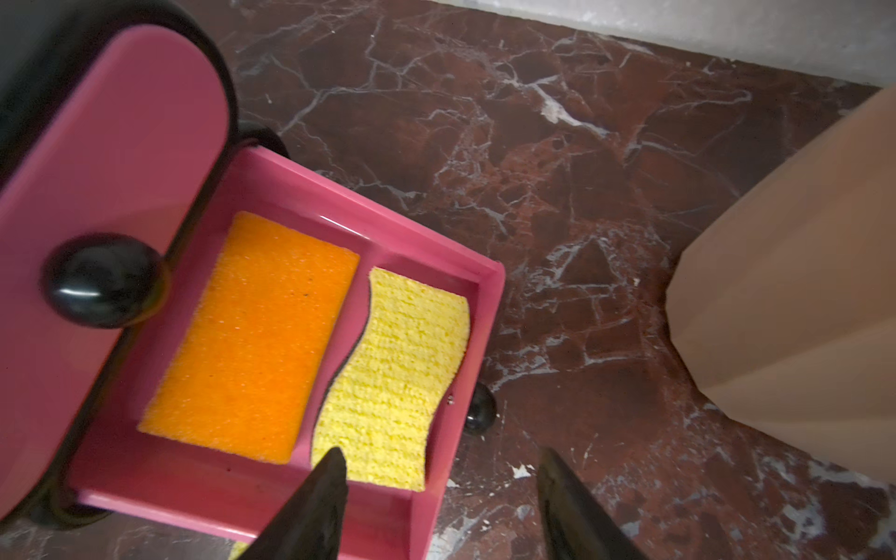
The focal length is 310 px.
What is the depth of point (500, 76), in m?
0.313
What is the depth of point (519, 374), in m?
0.241
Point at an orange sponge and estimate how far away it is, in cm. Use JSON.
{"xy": [228, 403], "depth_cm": 16.6}
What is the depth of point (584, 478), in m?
0.222
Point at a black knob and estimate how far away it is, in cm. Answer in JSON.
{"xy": [107, 278], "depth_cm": 10.1}
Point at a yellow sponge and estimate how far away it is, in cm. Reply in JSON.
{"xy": [393, 380], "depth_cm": 18.6}
